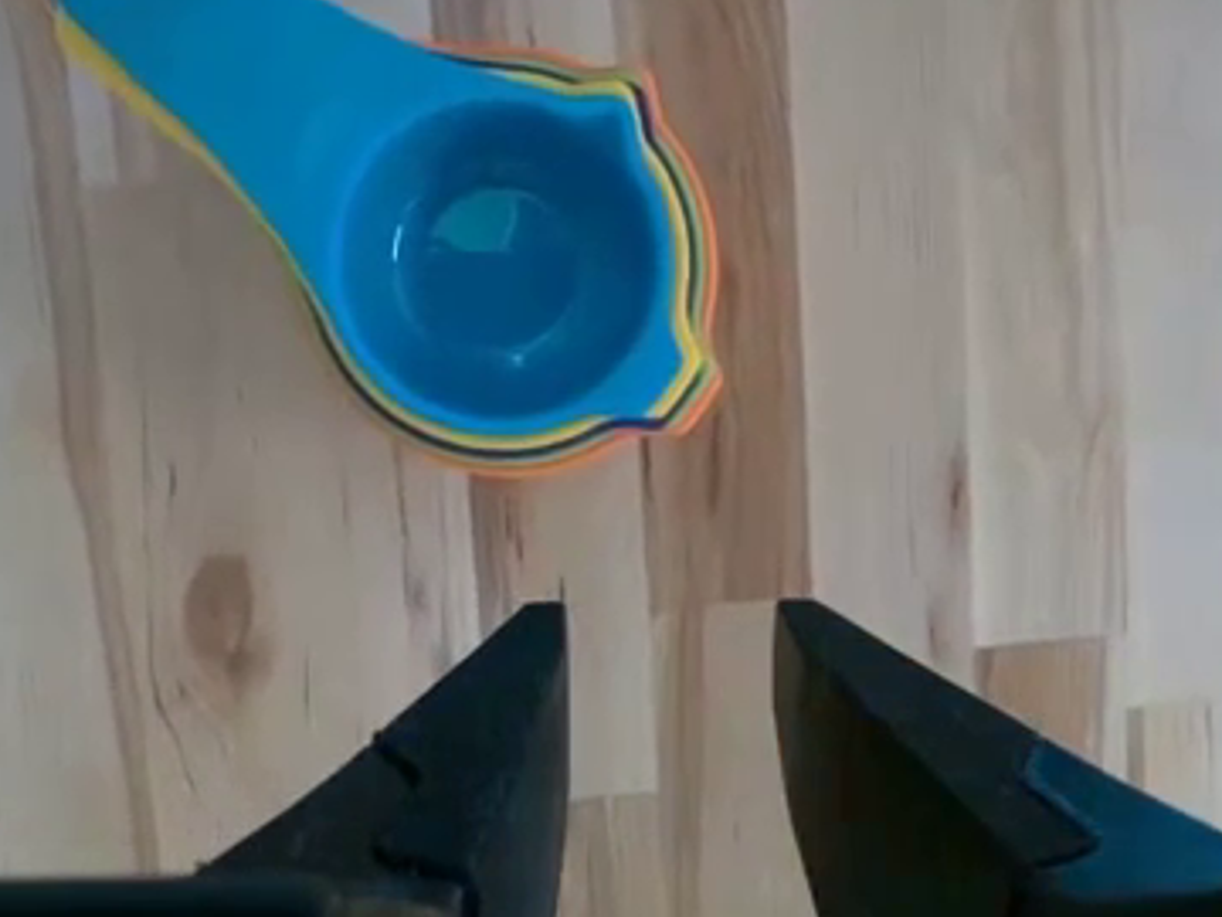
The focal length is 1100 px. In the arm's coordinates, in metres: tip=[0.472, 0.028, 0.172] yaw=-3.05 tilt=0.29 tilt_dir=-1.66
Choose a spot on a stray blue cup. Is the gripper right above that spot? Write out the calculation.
Stray blue cup: at (449, 185)
Spot straight below the gripper: (587, 484)
Error right in the image ≈ -0.030 m
Error up in the image ≈ 0.065 m
Image right, in the arm's axes = (cos(yaw), sin(yaw)) = (cos(-3.05), sin(-3.05)) = (-0.996, -0.091)
Image up, in the arm's axes = (-sin(yaw), cos(yaw)) = (0.091, -0.996)
Move = error right * image right + error up * image up = -0.030 * (-0.996, -0.091) + 0.065 * (0.091, -0.996) = (0.036, -0.062) m
Target = tip + move = (0.472, 0.028) + (0.036, -0.062) = (0.508, -0.034) m
Length of the move = sqrt(0.036^2 + (-0.062)^2) = 0.072 m
Lined up (within 0.02 m)? 0.072 >= 0.02, so no
